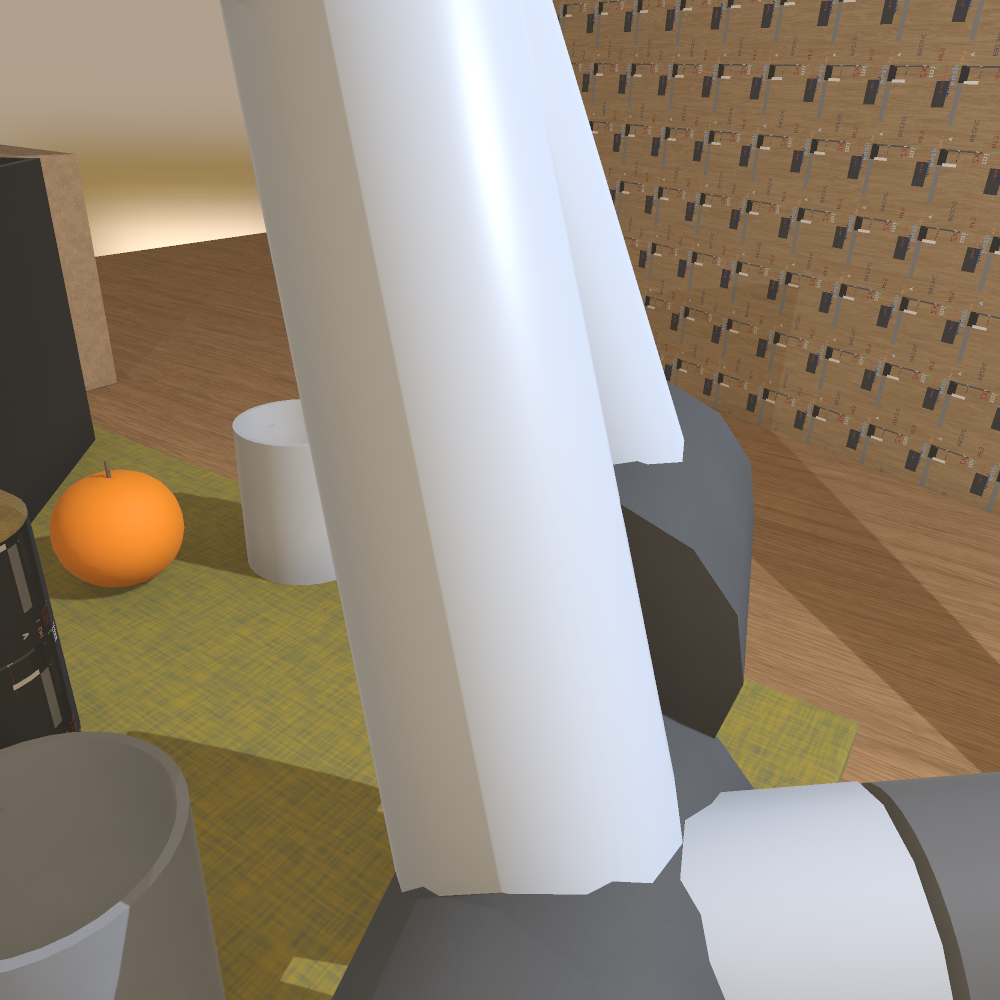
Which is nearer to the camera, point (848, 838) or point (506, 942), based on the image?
point (506, 942)

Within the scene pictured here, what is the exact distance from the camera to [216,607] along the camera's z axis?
1.573ft

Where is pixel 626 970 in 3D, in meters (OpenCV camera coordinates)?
(0.022, 0.080, 0.139)

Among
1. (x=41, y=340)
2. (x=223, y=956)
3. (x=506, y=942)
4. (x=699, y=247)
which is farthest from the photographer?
(x=699, y=247)

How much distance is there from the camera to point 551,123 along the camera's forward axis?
17.8 cm

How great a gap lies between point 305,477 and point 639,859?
0.356 meters

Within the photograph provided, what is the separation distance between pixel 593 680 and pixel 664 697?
0.166 feet

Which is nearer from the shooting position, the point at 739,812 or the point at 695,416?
the point at 739,812

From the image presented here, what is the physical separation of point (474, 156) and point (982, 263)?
249.5 cm

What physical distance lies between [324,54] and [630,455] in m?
0.107

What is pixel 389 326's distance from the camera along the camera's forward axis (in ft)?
0.484

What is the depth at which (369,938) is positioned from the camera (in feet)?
0.529

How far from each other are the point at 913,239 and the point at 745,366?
2.282 feet

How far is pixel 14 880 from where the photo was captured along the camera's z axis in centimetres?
24.3

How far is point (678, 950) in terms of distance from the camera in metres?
0.147

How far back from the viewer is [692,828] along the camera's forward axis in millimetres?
170

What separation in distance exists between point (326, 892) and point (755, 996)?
0.686ft

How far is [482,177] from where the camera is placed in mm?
151

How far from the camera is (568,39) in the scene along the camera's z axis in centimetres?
317.0

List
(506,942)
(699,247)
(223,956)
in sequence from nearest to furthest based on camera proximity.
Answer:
(506,942)
(223,956)
(699,247)

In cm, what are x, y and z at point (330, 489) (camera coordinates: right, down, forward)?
(-3.4, -0.2, 16.2)

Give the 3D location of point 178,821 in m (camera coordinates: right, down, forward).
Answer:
(-0.082, 0.082, 0.209)

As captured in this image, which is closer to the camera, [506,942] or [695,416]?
[506,942]
